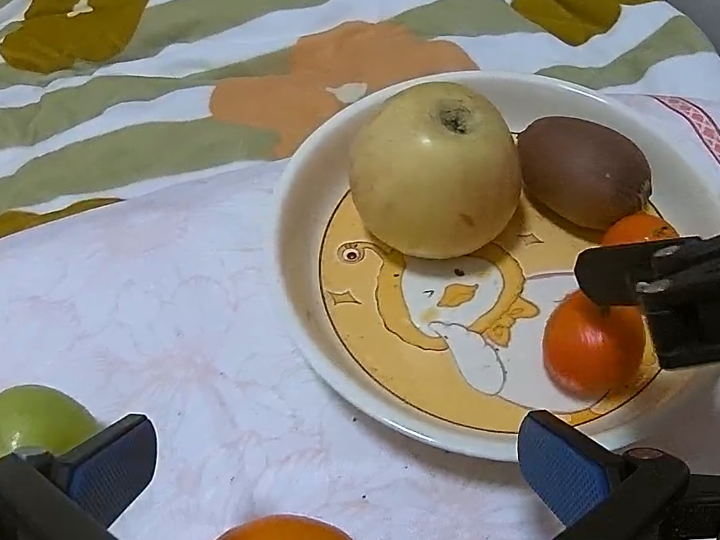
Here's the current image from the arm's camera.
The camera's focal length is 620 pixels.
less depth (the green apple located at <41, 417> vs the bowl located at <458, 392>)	The green apple.
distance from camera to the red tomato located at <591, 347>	20 centimeters.
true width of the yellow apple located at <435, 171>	7 centimeters.
